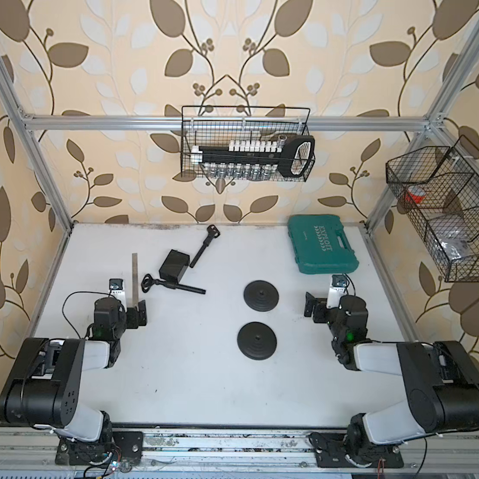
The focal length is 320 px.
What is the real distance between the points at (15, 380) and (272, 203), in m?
0.982
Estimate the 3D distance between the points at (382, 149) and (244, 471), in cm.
100.7
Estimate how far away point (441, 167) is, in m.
0.862
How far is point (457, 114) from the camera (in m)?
0.898
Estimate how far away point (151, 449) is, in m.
0.765
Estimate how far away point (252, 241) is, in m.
1.201
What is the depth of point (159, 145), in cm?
101.0
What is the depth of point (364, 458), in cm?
68.8
